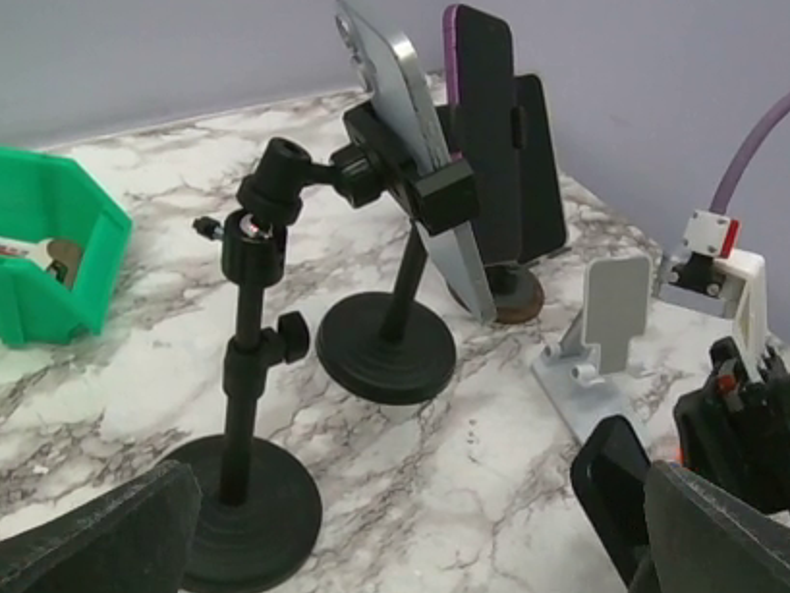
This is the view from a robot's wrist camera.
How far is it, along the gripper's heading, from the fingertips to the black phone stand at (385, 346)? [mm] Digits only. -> 320
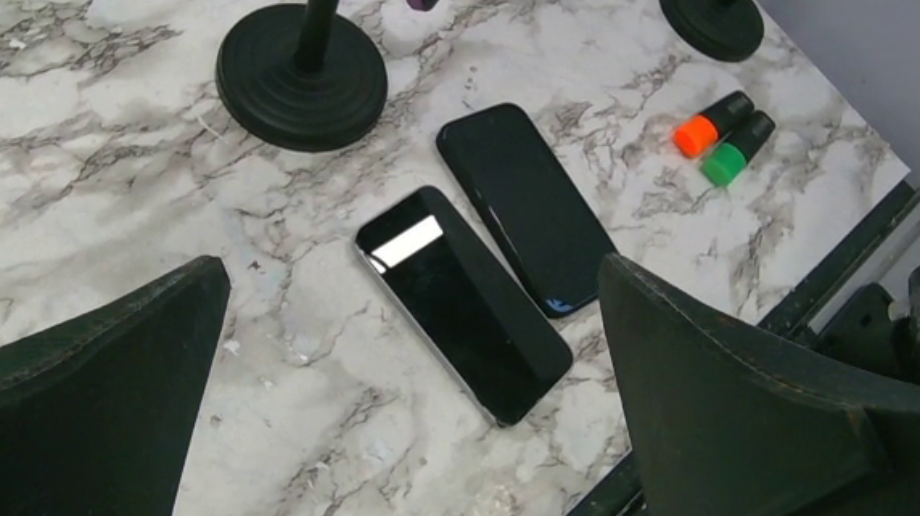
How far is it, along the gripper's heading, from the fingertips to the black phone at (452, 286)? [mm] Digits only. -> 119
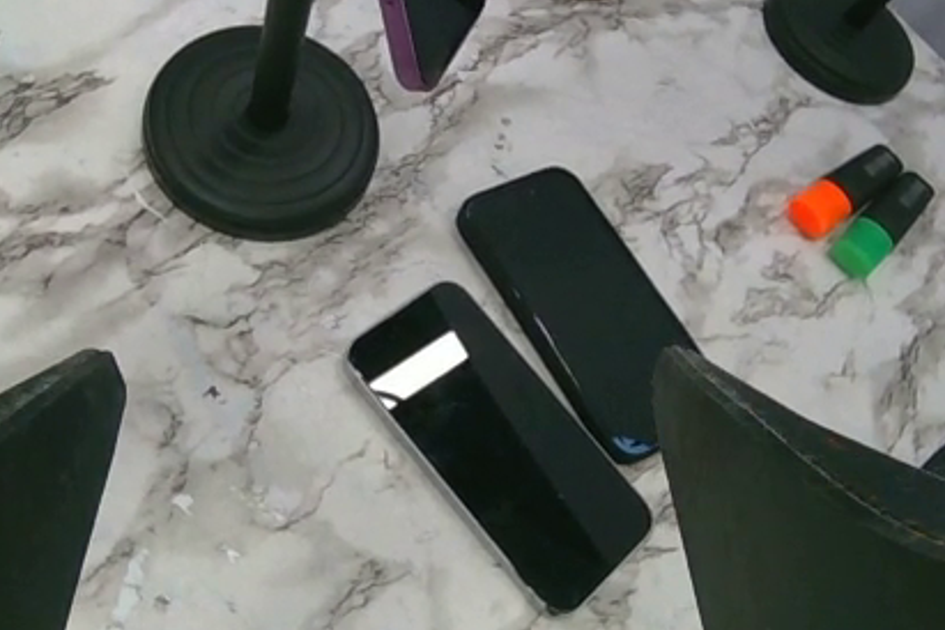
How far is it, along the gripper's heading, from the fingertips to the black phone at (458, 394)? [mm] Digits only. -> 127
